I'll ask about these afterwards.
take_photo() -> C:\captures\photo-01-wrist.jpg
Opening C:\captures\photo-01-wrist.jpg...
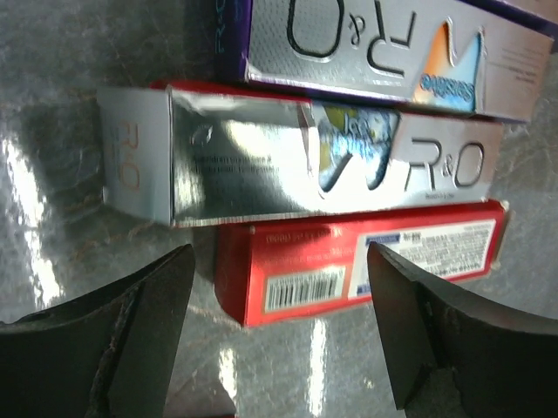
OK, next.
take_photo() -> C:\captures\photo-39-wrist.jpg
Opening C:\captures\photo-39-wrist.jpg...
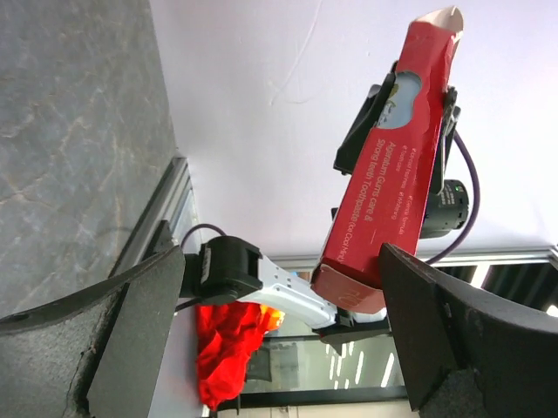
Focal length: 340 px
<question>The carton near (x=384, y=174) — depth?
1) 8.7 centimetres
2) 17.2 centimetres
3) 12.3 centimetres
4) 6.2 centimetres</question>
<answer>2</answer>
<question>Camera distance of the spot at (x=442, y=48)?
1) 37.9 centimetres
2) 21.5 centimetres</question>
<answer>2</answer>
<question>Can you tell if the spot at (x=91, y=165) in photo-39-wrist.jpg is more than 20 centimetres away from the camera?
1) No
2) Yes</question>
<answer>2</answer>
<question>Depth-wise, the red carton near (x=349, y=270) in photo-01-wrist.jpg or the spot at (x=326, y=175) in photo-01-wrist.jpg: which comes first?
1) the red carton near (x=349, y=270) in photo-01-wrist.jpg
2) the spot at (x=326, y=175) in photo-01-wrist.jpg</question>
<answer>2</answer>
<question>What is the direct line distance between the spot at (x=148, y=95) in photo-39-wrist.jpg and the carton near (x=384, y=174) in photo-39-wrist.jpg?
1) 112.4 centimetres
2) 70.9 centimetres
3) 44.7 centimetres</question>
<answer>3</answer>
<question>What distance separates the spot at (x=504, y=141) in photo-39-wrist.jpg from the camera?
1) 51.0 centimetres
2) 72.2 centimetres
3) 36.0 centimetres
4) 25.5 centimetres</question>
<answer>2</answer>
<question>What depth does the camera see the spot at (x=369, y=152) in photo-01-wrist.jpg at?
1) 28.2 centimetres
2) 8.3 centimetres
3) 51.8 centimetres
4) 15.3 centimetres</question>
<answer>4</answer>
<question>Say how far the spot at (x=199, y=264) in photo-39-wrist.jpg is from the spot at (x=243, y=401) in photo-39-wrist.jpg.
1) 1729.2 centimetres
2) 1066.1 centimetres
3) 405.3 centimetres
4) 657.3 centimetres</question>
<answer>3</answer>
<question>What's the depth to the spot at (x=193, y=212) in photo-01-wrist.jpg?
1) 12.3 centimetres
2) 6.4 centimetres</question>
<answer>1</answer>
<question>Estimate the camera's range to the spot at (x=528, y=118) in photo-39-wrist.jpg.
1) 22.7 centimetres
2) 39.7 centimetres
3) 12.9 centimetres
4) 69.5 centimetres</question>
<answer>4</answer>
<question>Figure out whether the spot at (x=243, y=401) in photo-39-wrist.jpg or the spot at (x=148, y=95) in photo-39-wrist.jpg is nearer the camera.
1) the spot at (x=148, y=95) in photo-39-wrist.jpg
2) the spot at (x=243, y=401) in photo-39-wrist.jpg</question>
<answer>1</answer>
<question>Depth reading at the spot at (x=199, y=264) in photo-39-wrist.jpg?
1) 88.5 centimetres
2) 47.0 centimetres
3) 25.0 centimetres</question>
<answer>2</answer>
